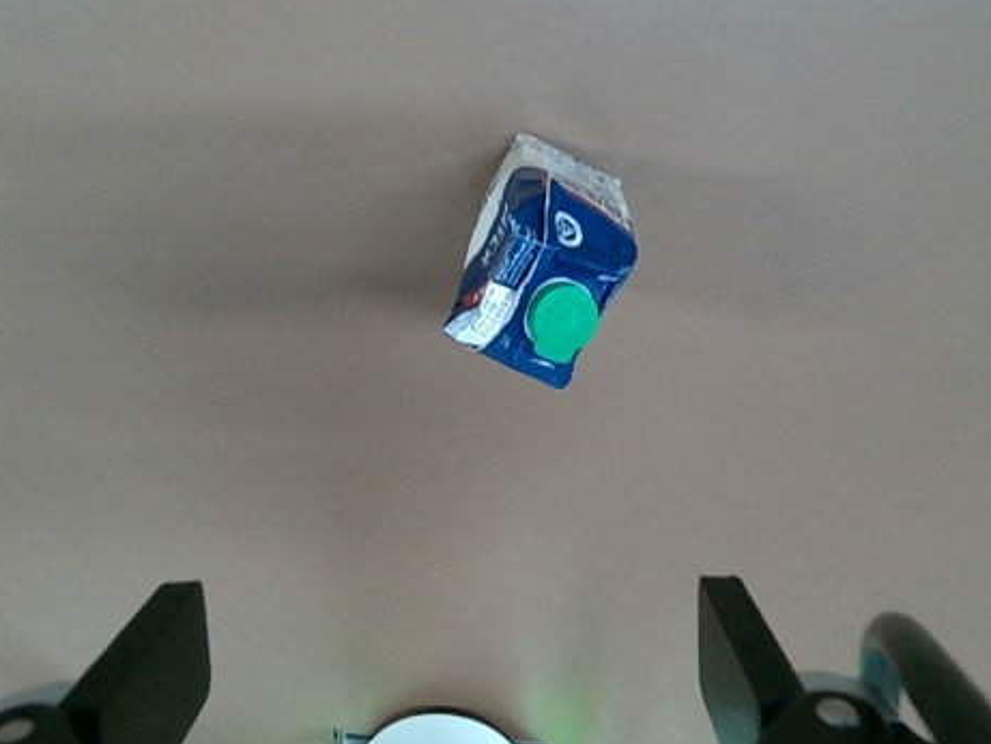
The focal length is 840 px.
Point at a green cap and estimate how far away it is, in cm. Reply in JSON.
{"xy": [562, 312], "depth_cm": 37.2}
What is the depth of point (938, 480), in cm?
61.6
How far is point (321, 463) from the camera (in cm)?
63.3
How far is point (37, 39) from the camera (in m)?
0.543
